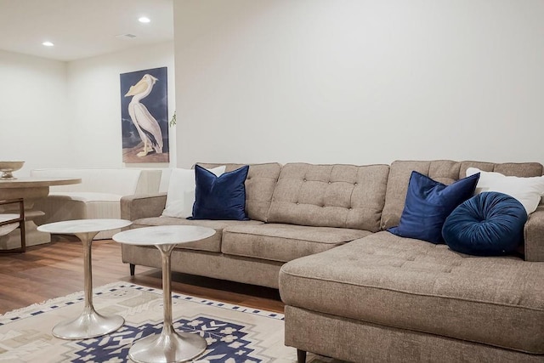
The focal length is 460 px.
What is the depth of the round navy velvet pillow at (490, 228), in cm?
211.1
